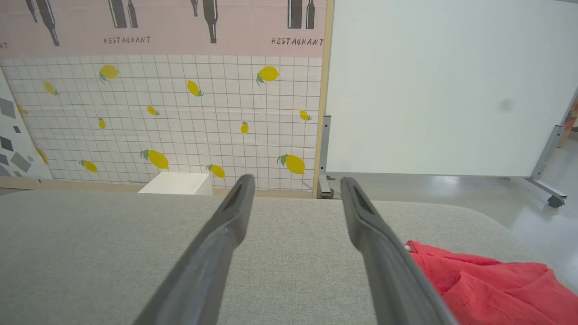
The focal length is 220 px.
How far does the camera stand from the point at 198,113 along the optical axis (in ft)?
2.841

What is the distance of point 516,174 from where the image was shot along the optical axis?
1077 millimetres

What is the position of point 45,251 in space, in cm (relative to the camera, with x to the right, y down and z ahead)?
(-35.0, 12.8, 30.2)

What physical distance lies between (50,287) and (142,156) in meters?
0.809

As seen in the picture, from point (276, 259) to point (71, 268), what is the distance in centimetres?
26.7

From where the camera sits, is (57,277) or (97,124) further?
(97,124)

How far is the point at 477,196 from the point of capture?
1.074 metres

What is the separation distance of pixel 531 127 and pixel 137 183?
5.986ft

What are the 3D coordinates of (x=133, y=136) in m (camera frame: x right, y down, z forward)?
(-0.648, -0.104, 0.921)

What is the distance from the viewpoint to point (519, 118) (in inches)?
37.64

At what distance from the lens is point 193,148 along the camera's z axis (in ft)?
3.053

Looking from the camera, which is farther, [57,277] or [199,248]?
[57,277]

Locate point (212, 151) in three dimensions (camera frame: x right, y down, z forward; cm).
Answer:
(-32.2, -4.4, 93.4)

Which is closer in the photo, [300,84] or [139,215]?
[139,215]

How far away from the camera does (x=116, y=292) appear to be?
0.823ft

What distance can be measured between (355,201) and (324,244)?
10.30 inches

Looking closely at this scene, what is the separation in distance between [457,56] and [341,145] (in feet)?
1.883

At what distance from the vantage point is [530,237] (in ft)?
2.691

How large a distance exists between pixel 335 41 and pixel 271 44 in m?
0.273

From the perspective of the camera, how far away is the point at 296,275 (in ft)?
0.917

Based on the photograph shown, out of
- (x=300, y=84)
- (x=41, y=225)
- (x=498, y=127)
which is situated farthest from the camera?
(x=498, y=127)

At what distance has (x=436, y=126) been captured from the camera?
994 mm

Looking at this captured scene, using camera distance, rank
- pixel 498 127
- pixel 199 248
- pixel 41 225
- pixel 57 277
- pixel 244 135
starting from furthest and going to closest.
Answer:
pixel 498 127
pixel 244 135
pixel 41 225
pixel 57 277
pixel 199 248
